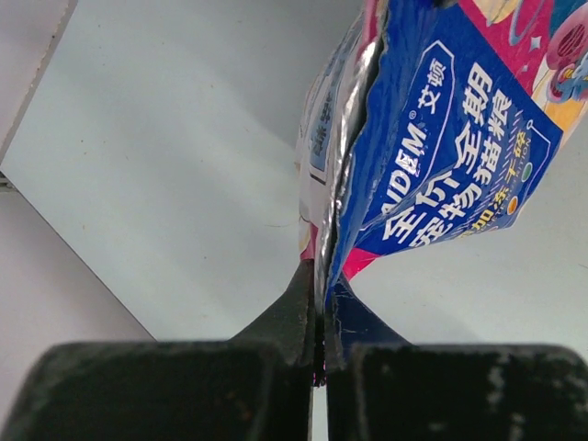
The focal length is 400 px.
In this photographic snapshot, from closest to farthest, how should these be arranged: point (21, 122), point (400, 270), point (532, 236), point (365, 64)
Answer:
point (365, 64) → point (532, 236) → point (400, 270) → point (21, 122)

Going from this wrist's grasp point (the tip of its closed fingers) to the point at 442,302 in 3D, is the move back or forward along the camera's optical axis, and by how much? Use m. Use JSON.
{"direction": "forward", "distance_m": 0.237}

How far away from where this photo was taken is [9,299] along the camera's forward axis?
511 millimetres

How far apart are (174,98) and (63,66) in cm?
18.2

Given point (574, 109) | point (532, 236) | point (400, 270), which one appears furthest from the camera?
point (400, 270)

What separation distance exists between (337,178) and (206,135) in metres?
0.40

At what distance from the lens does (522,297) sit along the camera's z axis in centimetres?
35.6

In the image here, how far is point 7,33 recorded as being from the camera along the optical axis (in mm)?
518

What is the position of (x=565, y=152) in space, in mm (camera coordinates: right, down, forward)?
(241, -61, 328)

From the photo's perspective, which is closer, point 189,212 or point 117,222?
point 189,212

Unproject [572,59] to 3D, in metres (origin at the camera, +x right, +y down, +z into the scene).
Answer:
(0.135, -0.078, 0.178)

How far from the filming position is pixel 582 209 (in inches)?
12.92

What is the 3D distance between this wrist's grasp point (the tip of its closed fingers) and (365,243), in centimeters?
2.4

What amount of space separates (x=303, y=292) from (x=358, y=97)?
0.05 meters

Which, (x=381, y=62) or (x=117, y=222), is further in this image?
(x=117, y=222)

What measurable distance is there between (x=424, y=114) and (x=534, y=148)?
106 mm

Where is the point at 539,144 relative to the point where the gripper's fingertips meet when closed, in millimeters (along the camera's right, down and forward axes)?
(123, -59, 53)

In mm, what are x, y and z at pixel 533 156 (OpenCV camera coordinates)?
(131, -35, 205)

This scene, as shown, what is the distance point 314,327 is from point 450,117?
10.0cm

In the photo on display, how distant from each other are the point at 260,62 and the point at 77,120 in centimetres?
27.5

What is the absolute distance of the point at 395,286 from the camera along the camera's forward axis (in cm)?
40.3

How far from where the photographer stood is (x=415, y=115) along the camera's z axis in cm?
13.2

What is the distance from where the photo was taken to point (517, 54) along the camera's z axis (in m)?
0.15

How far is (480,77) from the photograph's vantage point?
0.15m

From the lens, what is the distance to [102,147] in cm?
53.4

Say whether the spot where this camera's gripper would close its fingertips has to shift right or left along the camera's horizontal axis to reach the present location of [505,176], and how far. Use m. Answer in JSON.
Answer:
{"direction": "right", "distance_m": 0.096}

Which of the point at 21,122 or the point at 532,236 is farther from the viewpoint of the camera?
the point at 21,122
